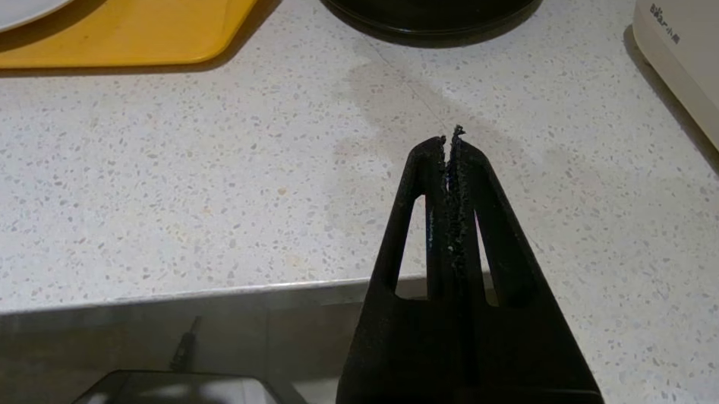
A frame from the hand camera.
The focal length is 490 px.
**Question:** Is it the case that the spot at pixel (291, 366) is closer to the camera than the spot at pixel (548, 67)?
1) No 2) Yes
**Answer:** 2

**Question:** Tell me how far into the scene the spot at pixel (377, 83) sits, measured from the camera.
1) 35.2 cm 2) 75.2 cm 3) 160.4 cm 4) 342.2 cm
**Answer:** 1

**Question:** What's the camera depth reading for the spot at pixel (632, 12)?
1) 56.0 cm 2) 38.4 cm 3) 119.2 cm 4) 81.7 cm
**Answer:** 2

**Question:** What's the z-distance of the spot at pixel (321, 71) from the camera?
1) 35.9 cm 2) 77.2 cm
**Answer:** 1

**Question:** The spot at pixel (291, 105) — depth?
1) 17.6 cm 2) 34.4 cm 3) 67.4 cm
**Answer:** 2

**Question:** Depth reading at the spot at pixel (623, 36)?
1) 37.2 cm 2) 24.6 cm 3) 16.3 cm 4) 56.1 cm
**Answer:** 1

